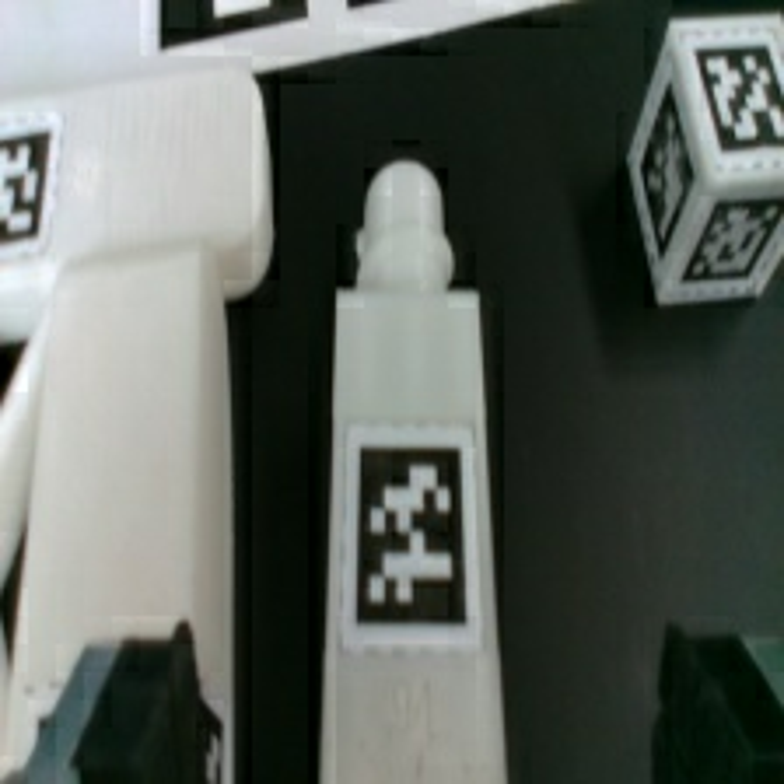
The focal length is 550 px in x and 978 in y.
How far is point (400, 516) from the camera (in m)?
0.10
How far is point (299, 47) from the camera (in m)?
0.18
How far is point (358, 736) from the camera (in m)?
0.09
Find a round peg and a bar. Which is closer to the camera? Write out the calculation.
Round peg: at (407, 218), depth ≈ 12.8 cm
Bar: at (414, 421), depth ≈ 10.8 cm
Compare the depths: 10.8 < 12.8
Answer: bar
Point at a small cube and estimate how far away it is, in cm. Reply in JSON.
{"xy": [719, 159], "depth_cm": 13.0}
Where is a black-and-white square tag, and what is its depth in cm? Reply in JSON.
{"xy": [414, 533], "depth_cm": 10.1}
